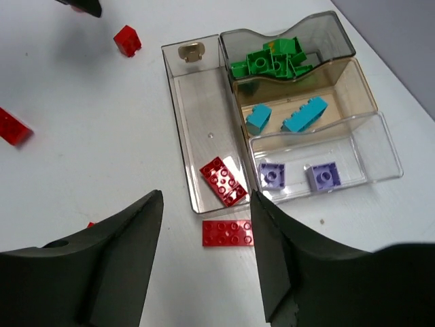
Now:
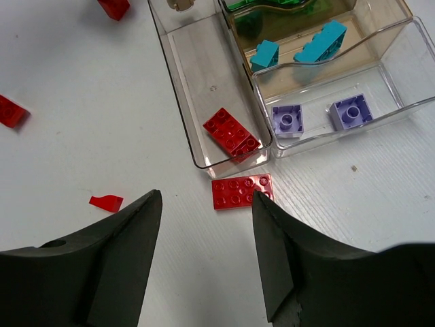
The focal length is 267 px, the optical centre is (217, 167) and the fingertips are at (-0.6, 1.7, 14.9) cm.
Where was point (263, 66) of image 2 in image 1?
[257, 127]
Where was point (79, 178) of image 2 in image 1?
[78, 202]
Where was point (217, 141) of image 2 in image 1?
[211, 186]
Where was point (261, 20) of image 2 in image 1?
[258, 84]
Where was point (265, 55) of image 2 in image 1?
[260, 117]
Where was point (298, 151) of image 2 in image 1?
[279, 203]
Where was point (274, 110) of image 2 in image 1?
[262, 165]
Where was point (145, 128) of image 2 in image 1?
[145, 163]
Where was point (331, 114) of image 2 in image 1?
[308, 173]
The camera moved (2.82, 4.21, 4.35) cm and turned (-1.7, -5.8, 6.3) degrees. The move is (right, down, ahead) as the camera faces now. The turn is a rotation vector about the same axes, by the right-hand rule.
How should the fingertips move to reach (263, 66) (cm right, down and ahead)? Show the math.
In image 1: (257, 127)
Lens distortion: small
Without the rotation = (257, 127) rotated by (1.7, 5.8, -6.3) degrees = (280, 112)
Disparity in y = 112 - 66 = 46 px
Pixels from centre = 112 - 167 = -55 px
Depth = (focal length * move down - pixels from centre * move ahead) / disparity = (267 * 4.21 - (-55) * 4.35) / 46 = (1124.07 - (-239.25)) / 46 = 1363.32 / 46 = 29.6 cm
Right of the camera = (x - centre x) * depth / focal length = (263 - 217) * 29.6 / 267 = 5.1 cm
Down from the camera = (y - centre y) * depth / focal length = (66 - 167) * 29.6 / 267 = -11.2 cm
Offset = (right, down, depth) - fingertips = (5.1, -11.2, 29.6) - (-0.6, 1.7, 14.9) = (5.7, -12.9, 14.7) cm
Would closing now pinch that exact spot? no
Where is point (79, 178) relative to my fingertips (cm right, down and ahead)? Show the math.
In image 1: (78, 202)
Lens distortion: small
Without the rotation = (78, 202) rotated by (1.7, 5.8, -6.3) degrees = (115, 205)
Disparity in x = 115 - 79 = 36 px
Pixels from centre = 115 - 217 = -102 px
Depth = (focal length * move right - pixels from centre * move ahead) / disparity = (267 * 2.82 - (-102) * 4.35) / 36 = (752.94 - (-443.7)) / 36 = 1196.64 / 36 = 33.2 cm
Right of the camera ≈ -17.3 cm
Down from the camera ≈ 1.3 cm
Offset = (right, down, depth) - fingertips = (-17.3, 1.3, 33.2) - (-0.6, 1.7, 14.9) = (-16.7, -0.4, 18.3) cm
Would closing now pinch that exact spot? no
